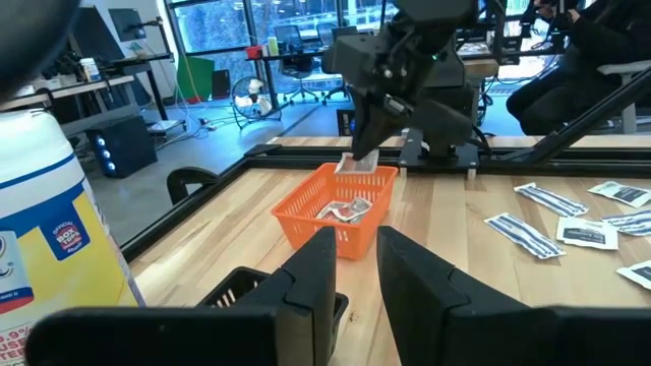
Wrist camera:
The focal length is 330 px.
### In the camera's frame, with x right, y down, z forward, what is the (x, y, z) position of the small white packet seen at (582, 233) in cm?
[29.3, 5.4, 37.4]

